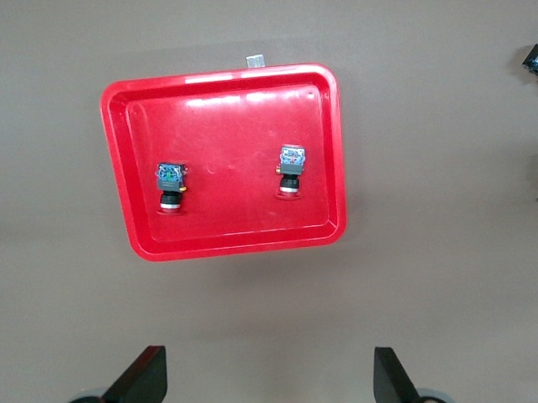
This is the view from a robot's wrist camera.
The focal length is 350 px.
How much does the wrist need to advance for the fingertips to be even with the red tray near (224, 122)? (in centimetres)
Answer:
about 37.1 cm
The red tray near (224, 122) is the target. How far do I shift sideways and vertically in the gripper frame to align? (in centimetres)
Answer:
left 9.2 cm, then up 17.6 cm
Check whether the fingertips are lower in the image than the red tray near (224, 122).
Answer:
yes
